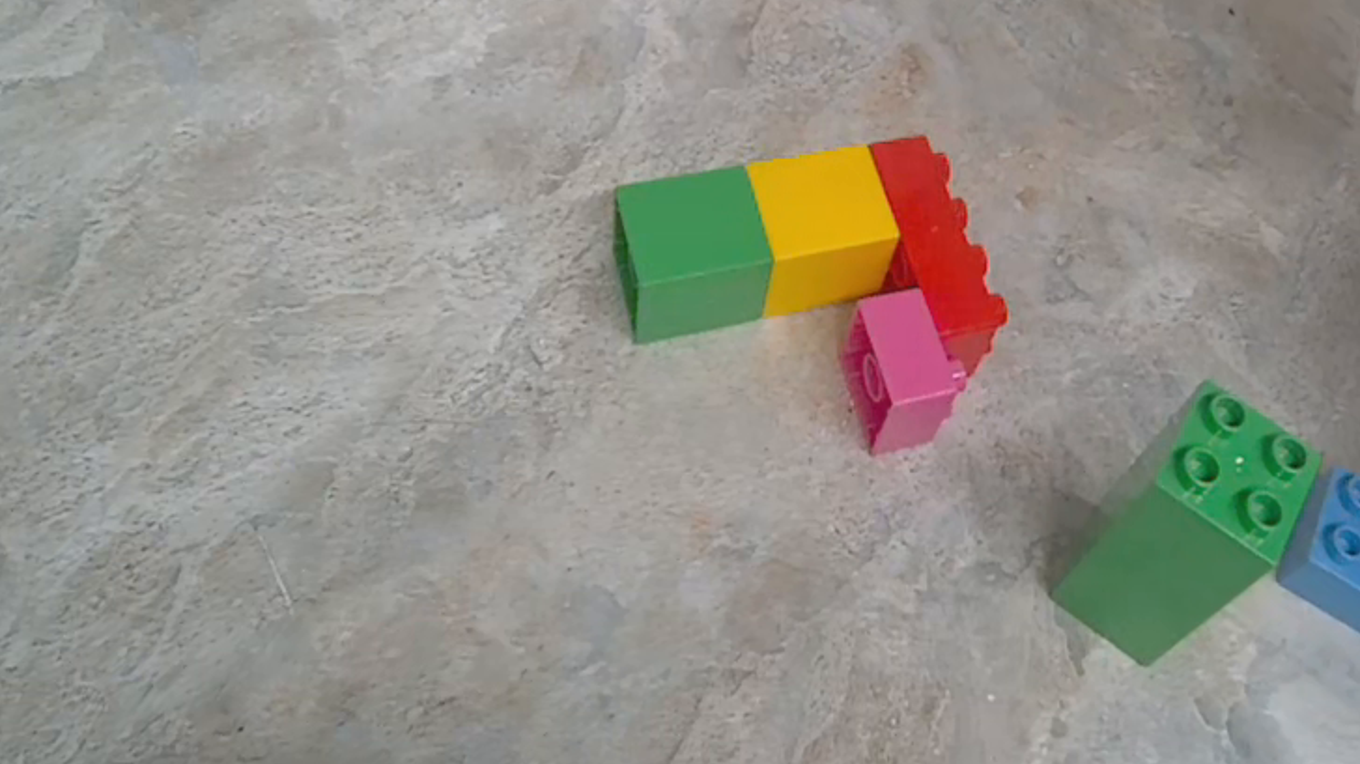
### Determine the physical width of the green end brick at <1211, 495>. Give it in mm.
35 millimeters

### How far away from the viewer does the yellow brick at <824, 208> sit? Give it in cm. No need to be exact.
35 centimeters

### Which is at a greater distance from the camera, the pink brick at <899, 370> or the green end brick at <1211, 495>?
The pink brick

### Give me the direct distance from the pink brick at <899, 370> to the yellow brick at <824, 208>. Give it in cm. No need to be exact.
5 centimeters

